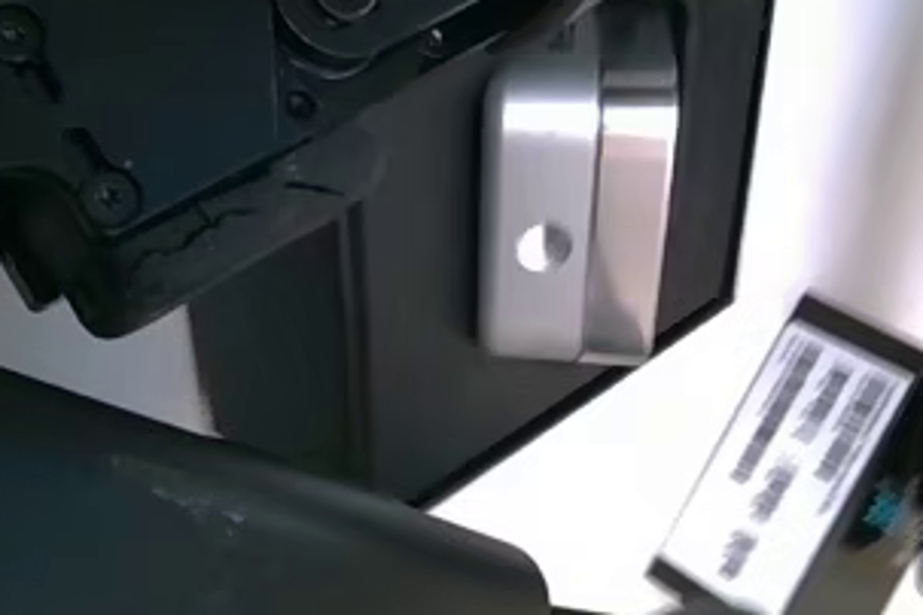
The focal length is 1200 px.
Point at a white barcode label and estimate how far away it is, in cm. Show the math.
Location: (823, 400)
Opposite edges: (718, 591), (852, 349)
Span in pixels = √((852 − 718)² + (591 − 349)²) = 277 px
Physical span ≈ 7.5 cm
Depth = focal length × physical span / span in pixels = 1200 × 7.5 / 277 = 32.5 cm
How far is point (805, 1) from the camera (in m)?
0.276
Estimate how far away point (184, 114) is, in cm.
8.3
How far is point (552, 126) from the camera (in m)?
0.147
